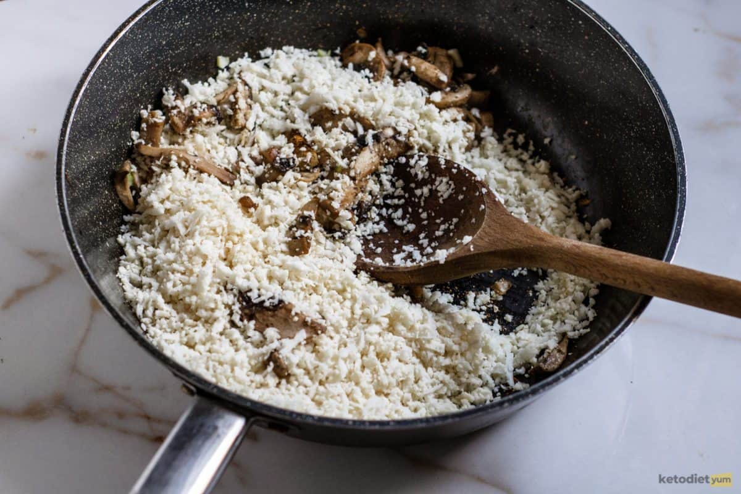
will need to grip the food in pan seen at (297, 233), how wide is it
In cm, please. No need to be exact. 20 centimetres
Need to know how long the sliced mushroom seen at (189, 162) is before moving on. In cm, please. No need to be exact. 4 centimetres
